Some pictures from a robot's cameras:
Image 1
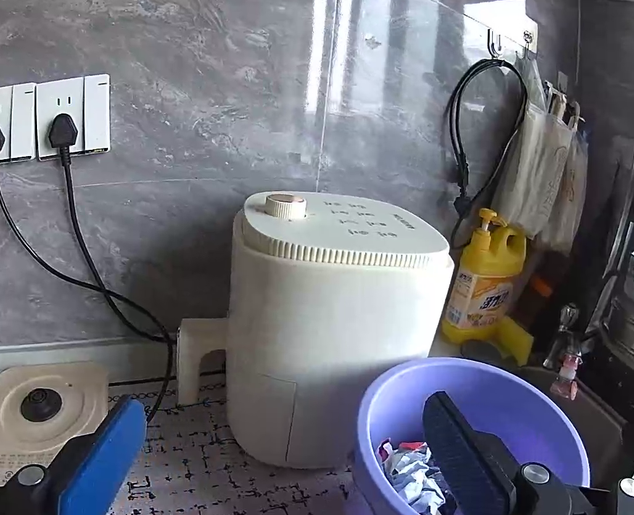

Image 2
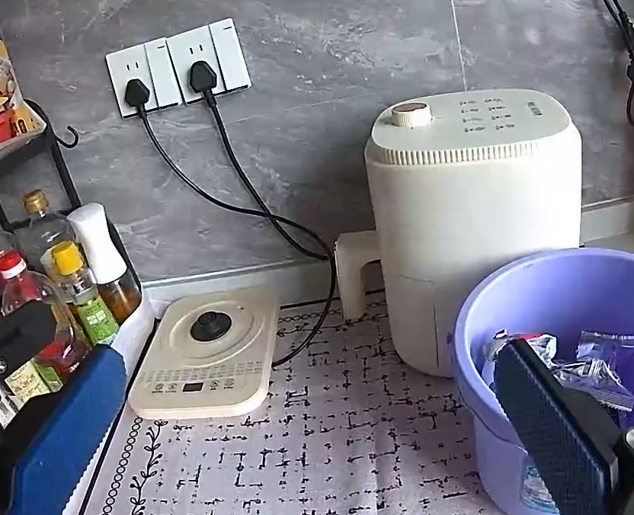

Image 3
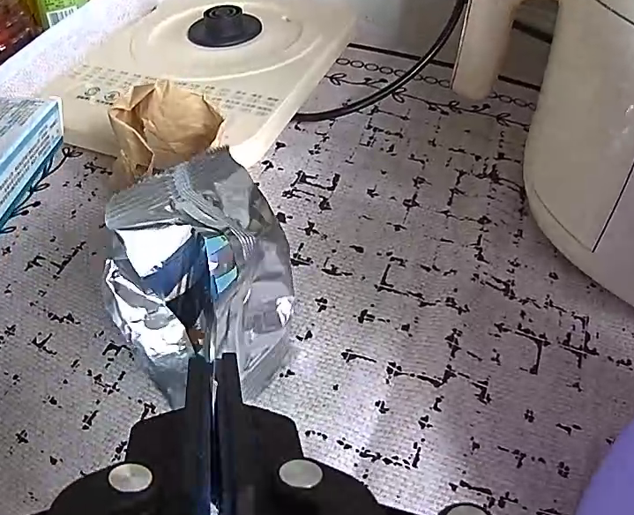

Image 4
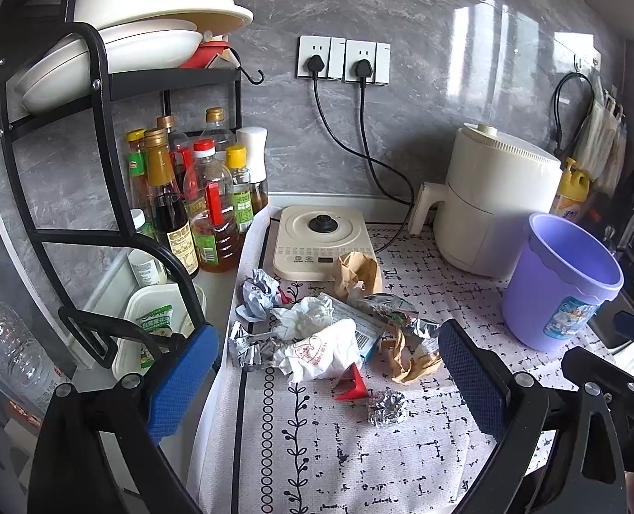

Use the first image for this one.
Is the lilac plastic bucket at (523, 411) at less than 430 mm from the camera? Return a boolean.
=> True
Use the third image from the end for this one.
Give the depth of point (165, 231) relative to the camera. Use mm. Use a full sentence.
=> The z-distance from the camera to point (165, 231) is 647 mm.
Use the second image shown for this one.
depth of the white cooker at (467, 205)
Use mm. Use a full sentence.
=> The distance between the camera and the white cooker at (467, 205) comes out to 363 mm.
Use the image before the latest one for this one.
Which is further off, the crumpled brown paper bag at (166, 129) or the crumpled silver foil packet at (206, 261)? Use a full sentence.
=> For the crumpled brown paper bag at (166, 129) versus the crumpled silver foil packet at (206, 261), the deeper object is the crumpled brown paper bag.
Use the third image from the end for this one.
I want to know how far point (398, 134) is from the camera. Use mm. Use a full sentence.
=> The estimated depth of point (398, 134) from the camera is 408 mm.
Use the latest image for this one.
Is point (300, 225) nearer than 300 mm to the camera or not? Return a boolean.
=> False
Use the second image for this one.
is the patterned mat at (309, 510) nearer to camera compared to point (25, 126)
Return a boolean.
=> True
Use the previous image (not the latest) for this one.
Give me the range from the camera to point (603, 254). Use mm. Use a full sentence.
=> Point (603, 254) has a depth from the camera of 240 mm.
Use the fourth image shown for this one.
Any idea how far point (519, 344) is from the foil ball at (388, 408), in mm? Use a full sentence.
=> The estimated distance from the foil ball at (388, 408) to point (519, 344) is 263 mm.
